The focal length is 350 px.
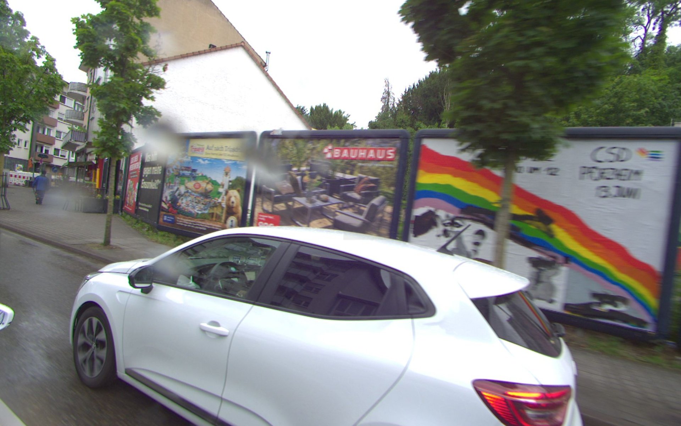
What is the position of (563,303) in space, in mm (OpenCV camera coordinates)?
(3347, 1177, 5285)

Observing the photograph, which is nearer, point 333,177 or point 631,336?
point 631,336

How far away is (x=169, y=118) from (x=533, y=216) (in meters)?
18.5

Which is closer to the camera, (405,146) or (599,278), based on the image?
(599,278)

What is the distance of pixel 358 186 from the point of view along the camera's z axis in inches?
279

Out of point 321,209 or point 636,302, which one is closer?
point 636,302

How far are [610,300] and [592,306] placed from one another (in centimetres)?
24

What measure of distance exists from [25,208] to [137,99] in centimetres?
1246

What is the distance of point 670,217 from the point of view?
4.72m

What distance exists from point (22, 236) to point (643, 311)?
44.9 ft

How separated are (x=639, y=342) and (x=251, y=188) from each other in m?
7.78

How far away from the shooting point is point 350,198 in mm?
7175

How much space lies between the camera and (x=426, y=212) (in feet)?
21.0

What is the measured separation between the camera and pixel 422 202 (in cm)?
645

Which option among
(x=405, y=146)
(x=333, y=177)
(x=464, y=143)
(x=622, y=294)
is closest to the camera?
(x=464, y=143)

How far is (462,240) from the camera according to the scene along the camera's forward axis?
237 inches

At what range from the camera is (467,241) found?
19.7 feet

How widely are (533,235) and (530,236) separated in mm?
44

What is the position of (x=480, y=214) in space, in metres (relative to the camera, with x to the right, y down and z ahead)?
(2.33, -0.14, 5.90)

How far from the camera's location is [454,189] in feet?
20.1

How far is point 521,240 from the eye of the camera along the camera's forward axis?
5572mm

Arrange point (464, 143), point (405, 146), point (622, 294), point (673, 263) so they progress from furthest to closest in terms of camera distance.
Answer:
1. point (405, 146)
2. point (622, 294)
3. point (673, 263)
4. point (464, 143)

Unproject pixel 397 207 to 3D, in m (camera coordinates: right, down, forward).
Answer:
(1.04, -0.27, 6.59)
